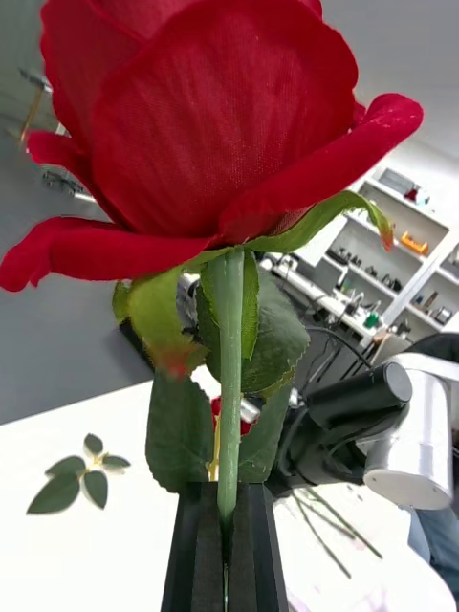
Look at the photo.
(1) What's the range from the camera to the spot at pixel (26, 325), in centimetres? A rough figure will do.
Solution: 195 centimetres
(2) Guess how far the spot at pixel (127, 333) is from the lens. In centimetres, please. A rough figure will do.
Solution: 234 centimetres
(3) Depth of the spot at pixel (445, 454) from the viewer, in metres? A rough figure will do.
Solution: 0.27 metres
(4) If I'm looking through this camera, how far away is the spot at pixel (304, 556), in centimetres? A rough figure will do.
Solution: 62 centimetres
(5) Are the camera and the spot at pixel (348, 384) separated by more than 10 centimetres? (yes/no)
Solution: Yes
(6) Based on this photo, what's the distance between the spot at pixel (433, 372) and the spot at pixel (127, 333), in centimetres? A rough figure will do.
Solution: 217 centimetres
